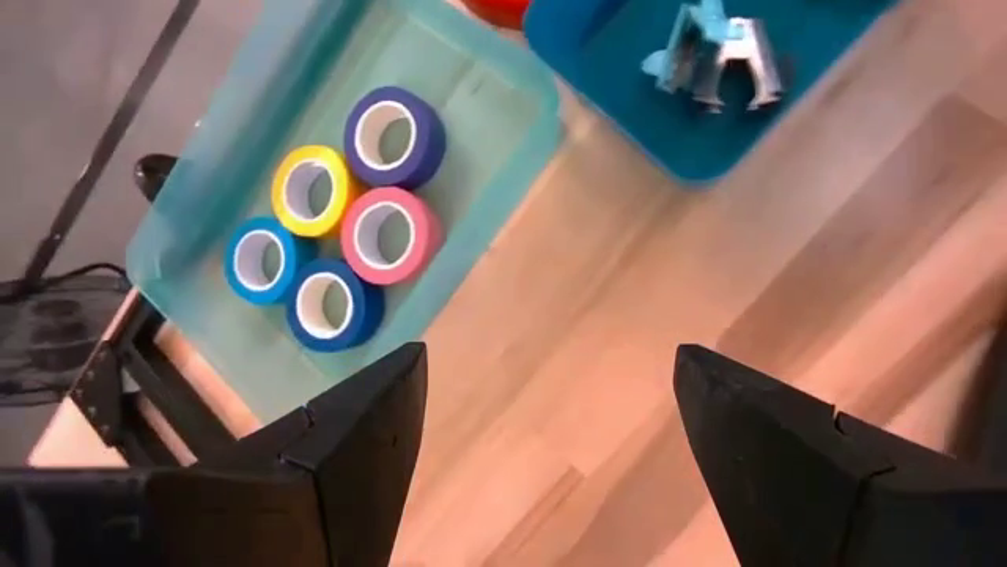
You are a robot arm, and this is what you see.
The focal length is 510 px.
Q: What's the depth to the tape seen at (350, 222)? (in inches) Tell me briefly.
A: Close to 12.8 in.
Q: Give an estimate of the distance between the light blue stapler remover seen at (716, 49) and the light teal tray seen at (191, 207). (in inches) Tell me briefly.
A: Close to 13.3 in.
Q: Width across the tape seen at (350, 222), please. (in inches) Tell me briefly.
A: Probably around 2.5 in.
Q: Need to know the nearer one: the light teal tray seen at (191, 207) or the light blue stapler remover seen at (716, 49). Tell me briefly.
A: The light blue stapler remover is nearer the lens.
